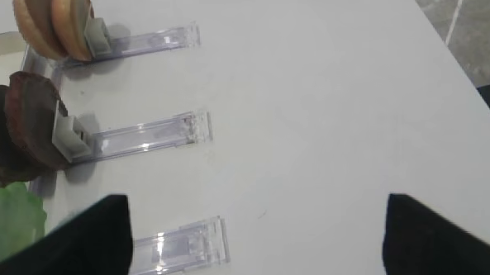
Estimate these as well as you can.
the patties at (30, 124) L/R of the jaws = left
the patties at (30, 124) forward offset from the gripper tips along the gripper's pointing direction = 0.210 meters
